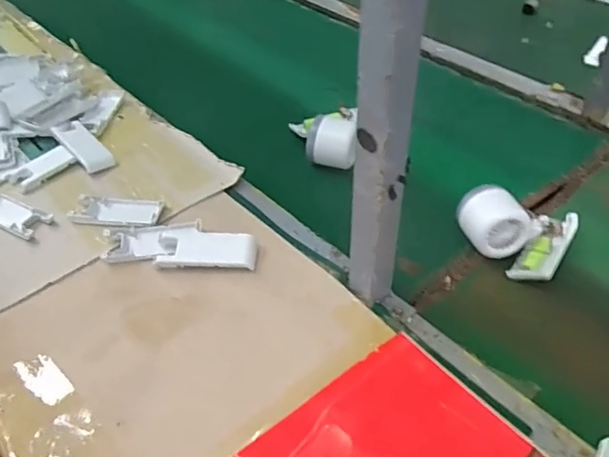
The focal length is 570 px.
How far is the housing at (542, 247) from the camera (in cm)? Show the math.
Edge pixels: (568, 212), (527, 281)
Actual span ≈ 8.1 cm
Span in pixels = sqrt((568 - 527)^2 + (281 - 212)^2) = 80 px
Depth = focal length * actual span / span in pixels = 570 * 8.1 / 80 = 57.7 cm
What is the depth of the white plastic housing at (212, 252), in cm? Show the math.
Edge pixels: (155, 257), (256, 260)
Actual span ≈ 10.4 cm
Span in pixels = sqrt((256 - 155)^2 + (260 - 257)^2) = 101 px
Depth = focal length * actual span / span in pixels = 570 * 10.4 / 101 = 58.7 cm
